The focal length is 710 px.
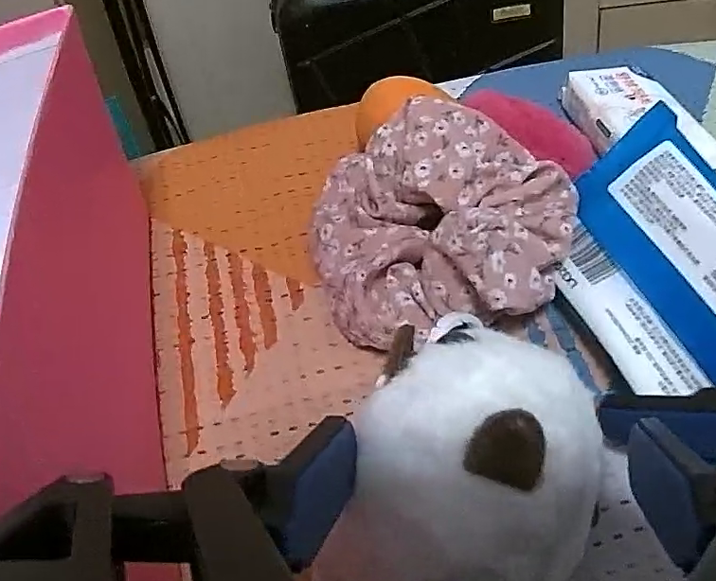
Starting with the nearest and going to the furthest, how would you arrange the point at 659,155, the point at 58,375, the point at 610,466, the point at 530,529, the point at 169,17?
the point at 530,529, the point at 58,375, the point at 610,466, the point at 659,155, the point at 169,17

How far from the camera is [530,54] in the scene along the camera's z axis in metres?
0.810

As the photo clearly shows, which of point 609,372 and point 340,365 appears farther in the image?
point 340,365

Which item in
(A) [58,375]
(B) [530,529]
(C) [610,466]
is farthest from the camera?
(C) [610,466]

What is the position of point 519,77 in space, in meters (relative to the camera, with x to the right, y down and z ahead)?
(0.082, -0.112, 0.351)

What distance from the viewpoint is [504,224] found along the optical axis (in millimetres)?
218

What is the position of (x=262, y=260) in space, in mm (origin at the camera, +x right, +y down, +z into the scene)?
(-39, -12, 287)

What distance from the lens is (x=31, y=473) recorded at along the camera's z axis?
12.9cm

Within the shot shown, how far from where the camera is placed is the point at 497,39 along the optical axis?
2.600 feet

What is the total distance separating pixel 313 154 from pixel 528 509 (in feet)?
0.745

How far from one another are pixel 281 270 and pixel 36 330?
0.454ft

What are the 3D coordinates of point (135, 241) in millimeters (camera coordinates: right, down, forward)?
(-91, -19, 278)

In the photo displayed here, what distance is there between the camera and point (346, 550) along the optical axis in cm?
15.0

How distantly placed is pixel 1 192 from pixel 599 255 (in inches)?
9.84

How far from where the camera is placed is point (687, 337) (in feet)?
0.650

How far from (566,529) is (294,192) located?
0.208 meters

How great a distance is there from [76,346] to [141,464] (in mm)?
46

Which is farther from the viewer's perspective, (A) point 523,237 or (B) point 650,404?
(A) point 523,237

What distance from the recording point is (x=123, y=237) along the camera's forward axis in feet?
0.845

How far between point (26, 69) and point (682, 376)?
0.261 meters

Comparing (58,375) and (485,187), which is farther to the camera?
(485,187)

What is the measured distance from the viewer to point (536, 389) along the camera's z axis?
0.145 metres

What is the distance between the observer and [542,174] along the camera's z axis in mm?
230
